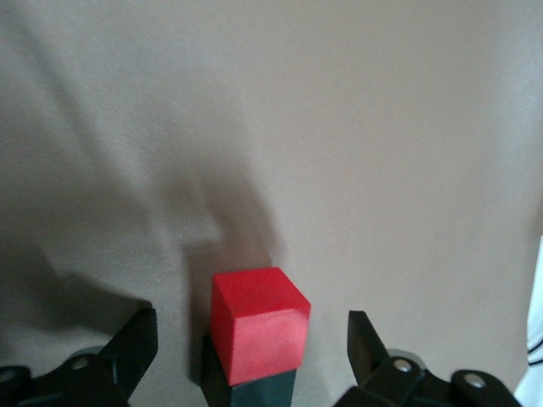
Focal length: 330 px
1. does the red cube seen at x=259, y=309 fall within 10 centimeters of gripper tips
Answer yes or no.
Yes
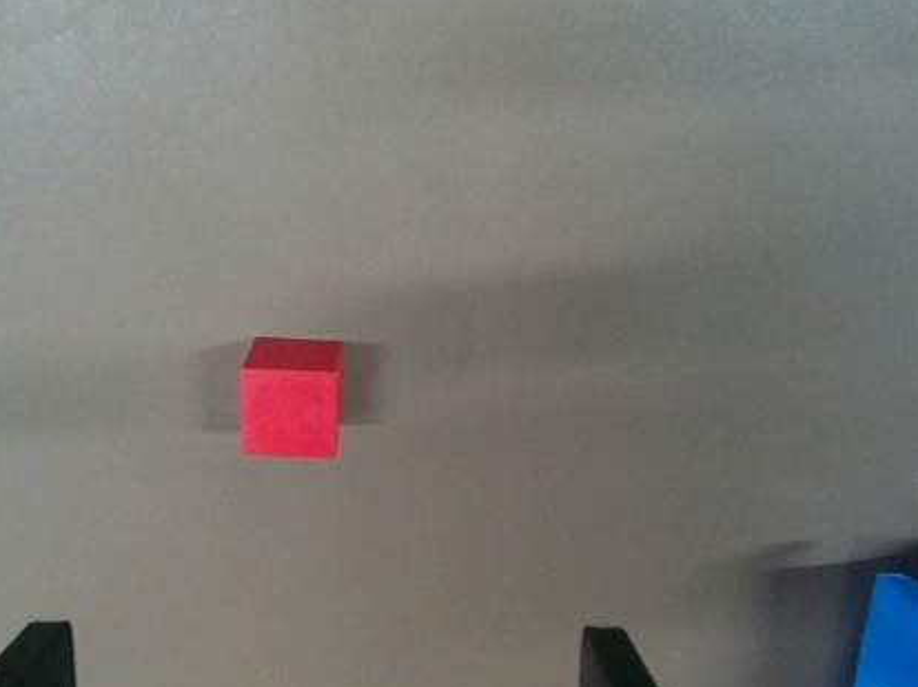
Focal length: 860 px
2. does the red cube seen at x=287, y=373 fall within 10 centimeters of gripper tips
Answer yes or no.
No
